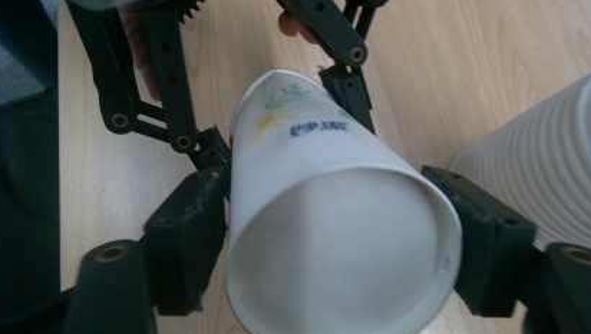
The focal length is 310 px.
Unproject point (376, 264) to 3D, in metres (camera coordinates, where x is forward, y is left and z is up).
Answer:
(0.073, -0.019, -0.023)

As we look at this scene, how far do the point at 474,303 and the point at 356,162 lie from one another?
0.046m

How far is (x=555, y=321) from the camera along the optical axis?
5.8 centimetres

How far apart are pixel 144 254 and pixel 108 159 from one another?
0.570ft

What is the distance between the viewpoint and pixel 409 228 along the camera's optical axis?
7.2 cm

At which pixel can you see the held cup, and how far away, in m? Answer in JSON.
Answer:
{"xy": [542, 185], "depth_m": 0.125}

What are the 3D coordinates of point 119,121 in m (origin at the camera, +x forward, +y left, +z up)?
(0.109, 0.062, 0.016)

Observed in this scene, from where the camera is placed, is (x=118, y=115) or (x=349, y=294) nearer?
(x=349, y=294)

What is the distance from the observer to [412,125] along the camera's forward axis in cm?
21.5

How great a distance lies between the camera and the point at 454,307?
0.599 feet

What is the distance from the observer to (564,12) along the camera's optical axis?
0.242 m

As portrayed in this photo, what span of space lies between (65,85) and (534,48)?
34.8 centimetres

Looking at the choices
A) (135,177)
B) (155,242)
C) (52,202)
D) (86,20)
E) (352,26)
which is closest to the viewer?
(155,242)

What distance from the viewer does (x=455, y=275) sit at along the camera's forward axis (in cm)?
7.5

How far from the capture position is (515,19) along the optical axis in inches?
9.45

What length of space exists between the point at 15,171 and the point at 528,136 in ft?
1.158

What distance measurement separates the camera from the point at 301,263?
0.072 m

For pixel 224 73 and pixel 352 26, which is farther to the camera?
pixel 224 73
